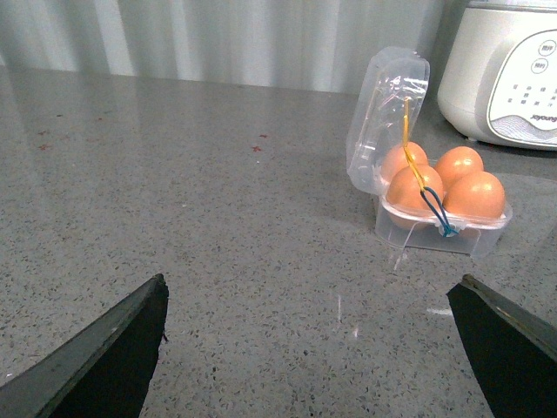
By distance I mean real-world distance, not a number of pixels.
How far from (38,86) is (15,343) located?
64.1cm

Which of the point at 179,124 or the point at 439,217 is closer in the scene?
the point at 439,217

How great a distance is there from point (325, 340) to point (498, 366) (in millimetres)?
129

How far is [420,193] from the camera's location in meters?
0.263

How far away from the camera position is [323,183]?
1.213 ft

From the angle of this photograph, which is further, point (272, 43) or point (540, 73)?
point (272, 43)

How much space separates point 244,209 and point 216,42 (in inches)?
21.09

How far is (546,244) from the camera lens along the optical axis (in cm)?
29.8

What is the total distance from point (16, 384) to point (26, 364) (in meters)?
0.156

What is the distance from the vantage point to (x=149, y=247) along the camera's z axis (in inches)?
10.45

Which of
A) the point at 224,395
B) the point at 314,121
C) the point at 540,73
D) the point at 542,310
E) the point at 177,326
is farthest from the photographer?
the point at 314,121

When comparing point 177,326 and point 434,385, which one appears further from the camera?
point 177,326

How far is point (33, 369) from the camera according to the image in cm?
6.4

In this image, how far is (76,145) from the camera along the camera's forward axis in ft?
1.382

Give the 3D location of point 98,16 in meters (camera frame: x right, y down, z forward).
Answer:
(-0.369, -0.408, 0.708)

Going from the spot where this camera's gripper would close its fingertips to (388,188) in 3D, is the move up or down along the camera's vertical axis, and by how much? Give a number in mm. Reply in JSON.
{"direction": "up", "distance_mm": 43}

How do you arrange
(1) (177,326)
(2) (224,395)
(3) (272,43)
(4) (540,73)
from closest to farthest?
(2) (224,395) → (1) (177,326) → (4) (540,73) → (3) (272,43)

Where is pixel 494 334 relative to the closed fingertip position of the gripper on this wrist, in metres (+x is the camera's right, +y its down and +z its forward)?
(0.043, 0.008, -0.019)

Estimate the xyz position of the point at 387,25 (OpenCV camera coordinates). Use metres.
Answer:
(0.211, -0.363, 0.662)

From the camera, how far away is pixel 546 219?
0.333 metres

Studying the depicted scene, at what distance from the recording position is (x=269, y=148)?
445mm

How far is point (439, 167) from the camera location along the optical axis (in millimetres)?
307

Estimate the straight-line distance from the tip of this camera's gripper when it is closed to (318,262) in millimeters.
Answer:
162

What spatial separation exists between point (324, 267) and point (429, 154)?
287mm

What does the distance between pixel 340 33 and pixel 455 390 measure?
670 millimetres

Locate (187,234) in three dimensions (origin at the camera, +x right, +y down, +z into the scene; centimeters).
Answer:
(-7.3, 1.6, 28.2)

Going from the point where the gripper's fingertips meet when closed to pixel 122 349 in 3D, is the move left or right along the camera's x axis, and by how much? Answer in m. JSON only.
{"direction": "left", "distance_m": 0.043}
